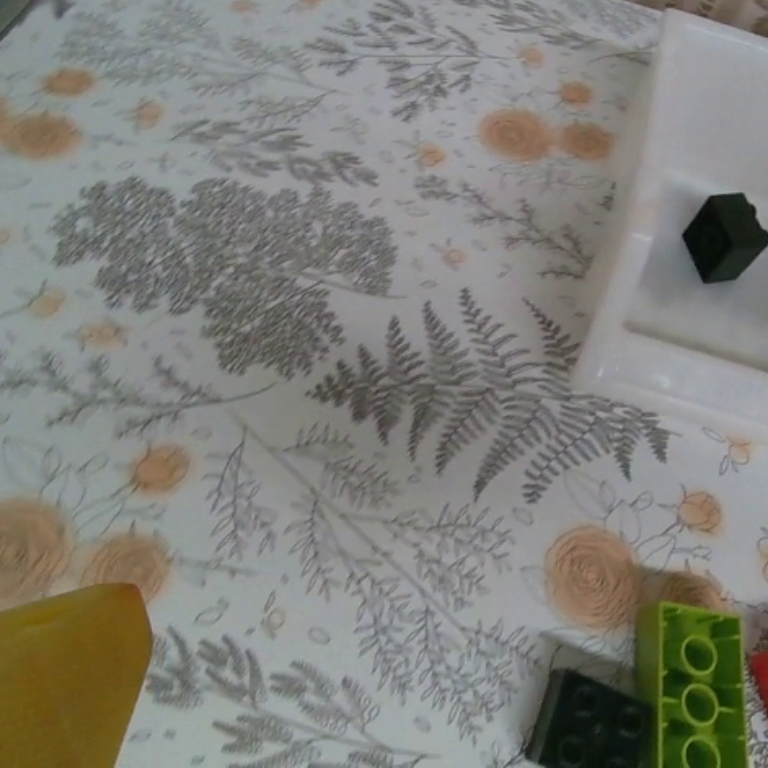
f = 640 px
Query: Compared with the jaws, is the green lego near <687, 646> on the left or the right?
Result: right
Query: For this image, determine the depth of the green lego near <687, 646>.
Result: 23.0 cm
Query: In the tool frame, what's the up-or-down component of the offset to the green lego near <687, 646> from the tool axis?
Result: down by 11.7 cm
